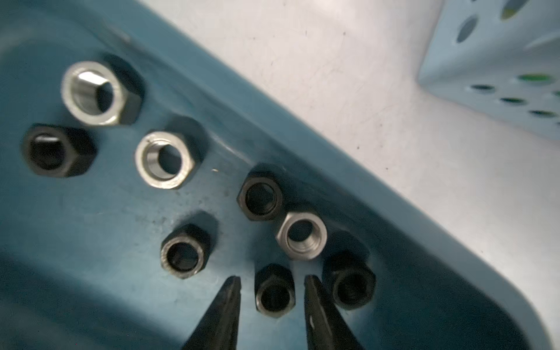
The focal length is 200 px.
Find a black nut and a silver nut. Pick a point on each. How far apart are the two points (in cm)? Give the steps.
Black nut: at (59, 151), depth: about 9.0 cm
Silver nut: at (156, 140), depth: about 8.5 cm
Offset in the image plane: about 4.8 cm
Depth offset = 9.0 - 8.5 = 0.5 cm
Total distance = sqrt(offset in the image plane^2 + depth offset^2) = sqrt(4.8^2 + 0.5^2) = 4.8 cm
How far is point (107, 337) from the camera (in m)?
0.11
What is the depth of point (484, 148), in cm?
10.7
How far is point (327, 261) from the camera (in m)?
0.11
